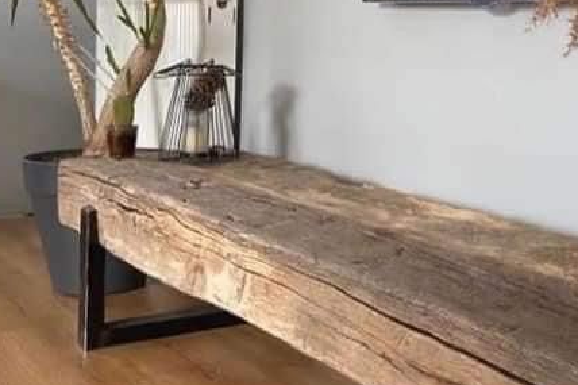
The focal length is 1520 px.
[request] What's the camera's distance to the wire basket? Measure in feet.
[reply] 12 feet
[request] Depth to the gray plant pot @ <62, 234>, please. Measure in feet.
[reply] 12 feet
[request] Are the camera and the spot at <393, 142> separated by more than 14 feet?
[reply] No
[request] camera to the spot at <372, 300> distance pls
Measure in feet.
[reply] 8 feet
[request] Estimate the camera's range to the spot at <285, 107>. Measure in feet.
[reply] 12 feet
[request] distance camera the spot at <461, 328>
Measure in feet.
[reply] 7 feet
